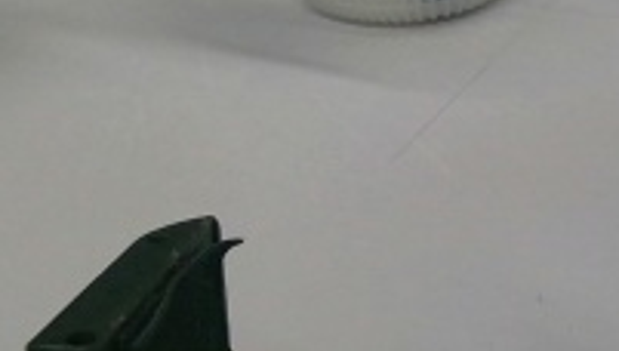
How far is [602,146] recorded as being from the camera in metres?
0.222

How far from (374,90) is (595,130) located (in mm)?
96

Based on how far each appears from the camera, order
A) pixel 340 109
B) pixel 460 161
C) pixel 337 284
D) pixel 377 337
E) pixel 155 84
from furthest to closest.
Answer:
pixel 155 84
pixel 340 109
pixel 460 161
pixel 337 284
pixel 377 337

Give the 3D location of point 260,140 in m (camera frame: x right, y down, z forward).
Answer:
(-0.019, -0.014, 0.276)

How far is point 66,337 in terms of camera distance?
0.071m

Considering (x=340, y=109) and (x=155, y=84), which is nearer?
(x=340, y=109)

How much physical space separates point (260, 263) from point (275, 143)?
2.74 inches

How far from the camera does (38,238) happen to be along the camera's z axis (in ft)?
0.835

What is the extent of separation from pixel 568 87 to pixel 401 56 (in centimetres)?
8.0

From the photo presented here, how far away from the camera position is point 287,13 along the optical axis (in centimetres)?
37.5

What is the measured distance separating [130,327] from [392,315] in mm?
120

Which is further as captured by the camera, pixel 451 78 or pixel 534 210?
pixel 451 78

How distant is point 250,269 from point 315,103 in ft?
0.328

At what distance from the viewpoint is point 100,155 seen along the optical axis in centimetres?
29.5

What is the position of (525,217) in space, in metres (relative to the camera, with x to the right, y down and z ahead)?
(0.068, 0.013, 0.203)

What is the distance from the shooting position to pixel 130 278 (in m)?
0.082

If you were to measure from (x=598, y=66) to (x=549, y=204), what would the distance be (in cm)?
9.1

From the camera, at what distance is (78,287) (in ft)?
0.737

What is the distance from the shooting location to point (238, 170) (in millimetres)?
261

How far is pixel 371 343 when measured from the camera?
17.7 centimetres

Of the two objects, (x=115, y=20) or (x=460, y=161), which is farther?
(x=115, y=20)

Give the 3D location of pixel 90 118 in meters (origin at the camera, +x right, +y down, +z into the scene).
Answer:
(-0.098, -0.025, 0.325)

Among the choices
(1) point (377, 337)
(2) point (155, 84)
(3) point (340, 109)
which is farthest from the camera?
(2) point (155, 84)
